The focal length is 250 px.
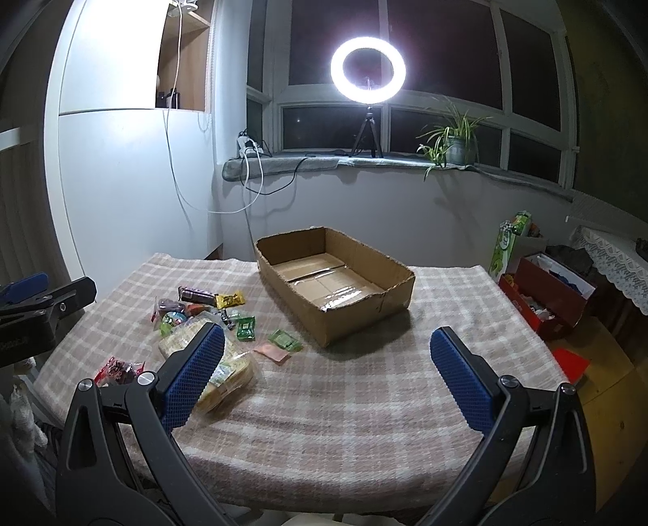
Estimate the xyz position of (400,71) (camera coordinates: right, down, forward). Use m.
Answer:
(0.264, -0.649, 0.679)

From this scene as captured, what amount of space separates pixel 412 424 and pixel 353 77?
38.34 inches

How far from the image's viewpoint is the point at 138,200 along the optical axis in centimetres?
47.7

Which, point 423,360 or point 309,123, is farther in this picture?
point 309,123

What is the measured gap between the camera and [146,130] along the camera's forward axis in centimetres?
45.4

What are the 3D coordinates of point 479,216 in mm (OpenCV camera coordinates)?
(582, -147, 808)

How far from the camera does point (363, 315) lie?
12.16 inches

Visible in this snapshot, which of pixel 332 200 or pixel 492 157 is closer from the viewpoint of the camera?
pixel 332 200

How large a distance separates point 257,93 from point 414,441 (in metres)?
1.485

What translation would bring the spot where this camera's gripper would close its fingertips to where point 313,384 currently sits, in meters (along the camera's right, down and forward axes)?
(-0.015, 0.106, 0.120)

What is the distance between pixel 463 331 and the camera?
1.037ft

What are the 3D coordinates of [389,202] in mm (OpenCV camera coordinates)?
(218, -183, 830)

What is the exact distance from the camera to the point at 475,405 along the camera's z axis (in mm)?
61

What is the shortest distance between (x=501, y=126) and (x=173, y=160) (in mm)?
1895

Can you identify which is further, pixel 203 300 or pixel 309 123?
pixel 309 123

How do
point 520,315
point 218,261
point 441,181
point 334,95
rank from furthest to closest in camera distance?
point 334,95
point 441,181
point 218,261
point 520,315

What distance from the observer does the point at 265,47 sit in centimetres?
116.2

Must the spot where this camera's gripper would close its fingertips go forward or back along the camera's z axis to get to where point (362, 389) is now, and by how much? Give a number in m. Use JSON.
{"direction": "forward", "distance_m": 0.113}

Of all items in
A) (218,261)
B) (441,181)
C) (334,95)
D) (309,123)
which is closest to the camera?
(218,261)

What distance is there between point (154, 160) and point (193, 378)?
0.667 metres

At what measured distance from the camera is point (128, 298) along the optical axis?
1.223 ft

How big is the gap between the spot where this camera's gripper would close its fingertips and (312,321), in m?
0.182

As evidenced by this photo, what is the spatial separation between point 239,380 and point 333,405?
10.1 centimetres

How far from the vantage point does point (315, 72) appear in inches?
50.20

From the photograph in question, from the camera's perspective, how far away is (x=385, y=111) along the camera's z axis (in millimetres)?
1340

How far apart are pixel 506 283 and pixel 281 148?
4.825 feet

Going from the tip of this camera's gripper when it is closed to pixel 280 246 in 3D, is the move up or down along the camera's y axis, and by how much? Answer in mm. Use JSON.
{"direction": "up", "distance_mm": 54}
